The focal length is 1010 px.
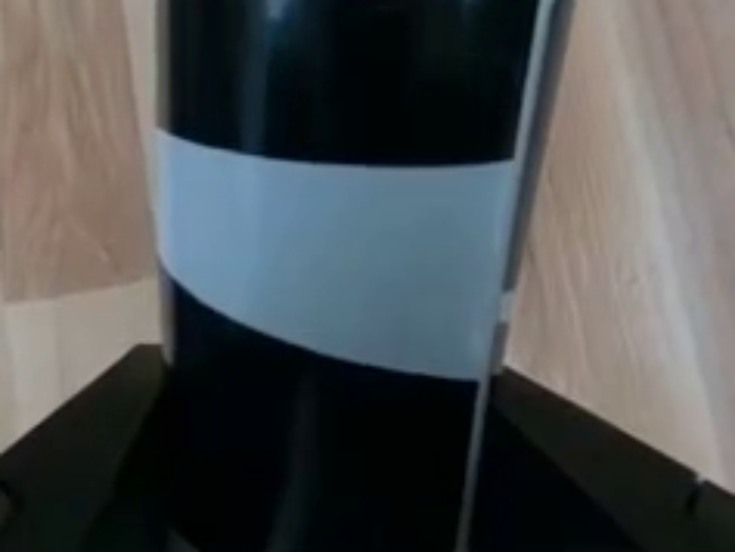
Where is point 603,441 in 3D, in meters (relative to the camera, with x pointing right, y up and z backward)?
(0.019, -0.013, -0.086)

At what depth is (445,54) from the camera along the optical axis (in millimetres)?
70

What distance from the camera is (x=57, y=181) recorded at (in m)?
0.28

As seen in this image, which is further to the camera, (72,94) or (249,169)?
(72,94)

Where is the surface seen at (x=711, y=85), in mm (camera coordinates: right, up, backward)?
(87, 49, -270)

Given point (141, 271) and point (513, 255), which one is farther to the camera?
point (141, 271)

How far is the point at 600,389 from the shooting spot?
26.3 cm

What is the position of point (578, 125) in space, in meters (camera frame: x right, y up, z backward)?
(0.054, 0.040, -0.270)

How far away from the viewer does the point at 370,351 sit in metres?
0.08

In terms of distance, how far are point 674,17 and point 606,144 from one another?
0.126ft

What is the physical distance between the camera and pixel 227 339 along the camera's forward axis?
81 mm

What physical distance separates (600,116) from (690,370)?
6.8cm

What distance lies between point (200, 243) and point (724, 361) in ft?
0.68

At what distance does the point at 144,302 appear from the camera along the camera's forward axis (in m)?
0.27

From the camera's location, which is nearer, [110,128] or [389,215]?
[389,215]

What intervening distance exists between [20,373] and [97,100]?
0.08m

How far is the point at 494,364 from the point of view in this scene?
0.09 m

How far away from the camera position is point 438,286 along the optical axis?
0.258ft

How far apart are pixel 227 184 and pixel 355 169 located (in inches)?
0.40

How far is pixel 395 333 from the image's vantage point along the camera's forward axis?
79 mm
